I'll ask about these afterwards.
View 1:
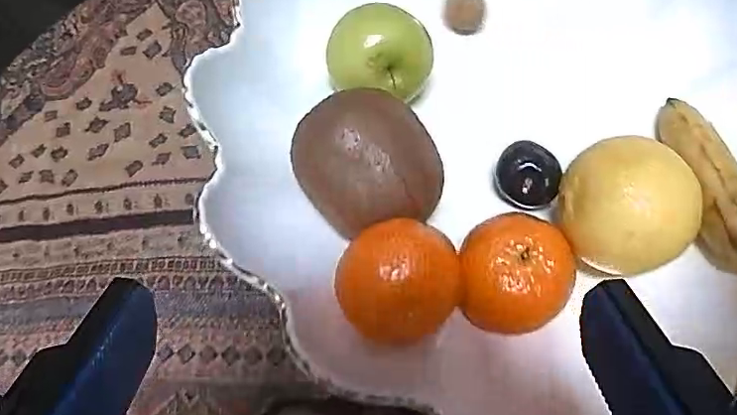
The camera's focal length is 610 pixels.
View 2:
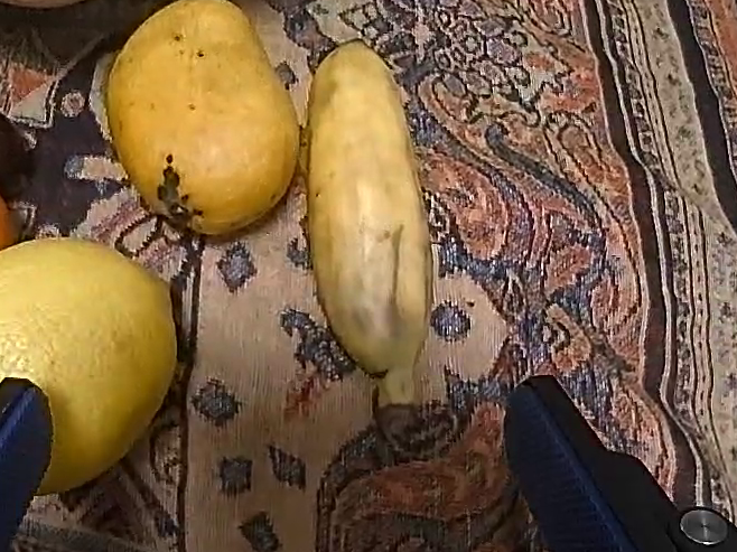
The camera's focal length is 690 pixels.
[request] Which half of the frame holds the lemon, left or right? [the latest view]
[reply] left
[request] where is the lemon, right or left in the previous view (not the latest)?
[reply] right
